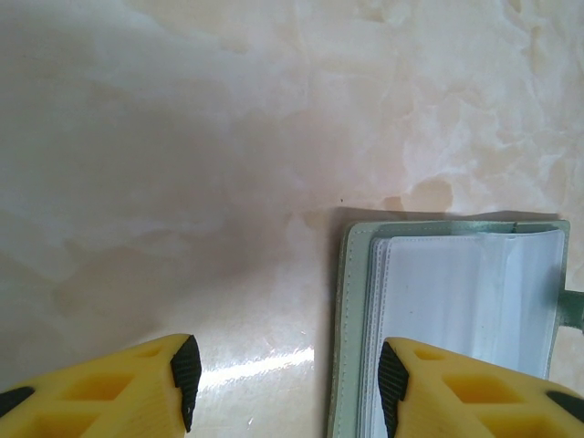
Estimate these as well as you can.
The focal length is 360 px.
the small grey-green bifold card holder @ (456, 310) further than 70 mm from cam

Yes.

Give the depth of the surface at (517, 293) relative to the camera. Report lengths in mm. No need to be exact. Number only.

178

The small grey-green bifold card holder @ (456, 310) to the surface at (517, 293), how far, in mm? No need to be exact. Number only.

47

